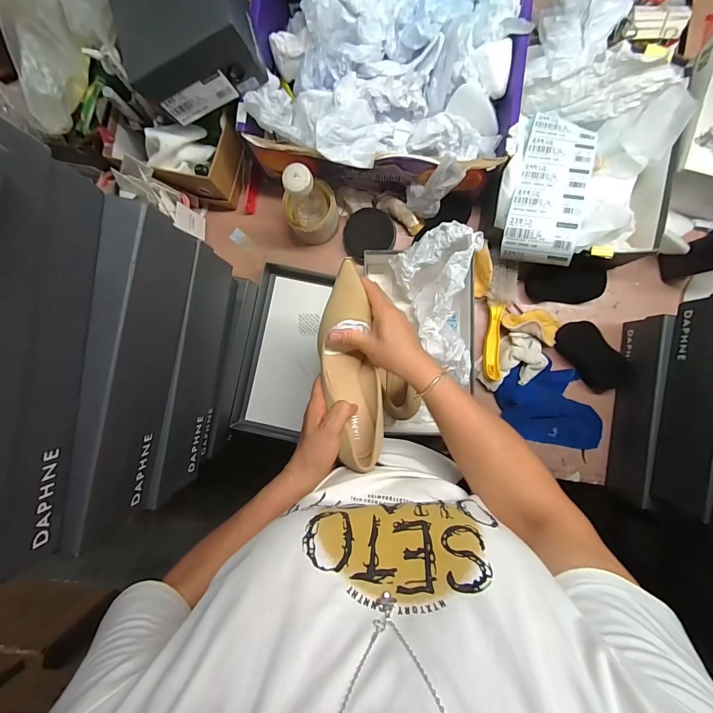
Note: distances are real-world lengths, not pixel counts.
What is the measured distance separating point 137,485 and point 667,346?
72.6 centimetres

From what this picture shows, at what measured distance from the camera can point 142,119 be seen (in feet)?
1.93

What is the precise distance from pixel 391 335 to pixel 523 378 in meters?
0.32

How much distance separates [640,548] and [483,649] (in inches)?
37.48

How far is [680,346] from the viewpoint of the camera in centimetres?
52.5

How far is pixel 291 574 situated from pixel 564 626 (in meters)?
0.17

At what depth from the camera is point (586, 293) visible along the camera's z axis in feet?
2.07

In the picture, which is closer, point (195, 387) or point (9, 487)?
point (9, 487)

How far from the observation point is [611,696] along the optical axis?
185 mm

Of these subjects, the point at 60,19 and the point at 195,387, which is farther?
the point at 60,19

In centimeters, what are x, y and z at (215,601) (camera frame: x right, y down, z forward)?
(-9.4, 16.4, 24.0)

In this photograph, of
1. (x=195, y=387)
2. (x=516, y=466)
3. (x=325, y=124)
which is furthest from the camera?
(x=325, y=124)

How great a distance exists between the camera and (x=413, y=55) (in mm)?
526

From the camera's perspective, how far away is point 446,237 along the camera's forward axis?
529mm

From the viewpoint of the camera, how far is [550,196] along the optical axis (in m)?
0.54

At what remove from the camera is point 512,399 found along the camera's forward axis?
2.037 feet

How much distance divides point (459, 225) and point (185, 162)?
1.508ft

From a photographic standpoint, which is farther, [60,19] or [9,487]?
[60,19]

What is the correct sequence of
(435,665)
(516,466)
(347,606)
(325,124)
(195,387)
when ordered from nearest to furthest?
1. (435,665)
2. (347,606)
3. (516,466)
4. (195,387)
5. (325,124)

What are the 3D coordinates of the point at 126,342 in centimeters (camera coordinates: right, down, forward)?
(-19.4, -1.2, 30.3)

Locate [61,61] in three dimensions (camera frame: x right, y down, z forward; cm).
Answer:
(-44.5, -44.5, 54.1)

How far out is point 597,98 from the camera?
0.56 metres

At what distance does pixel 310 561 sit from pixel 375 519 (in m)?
0.06
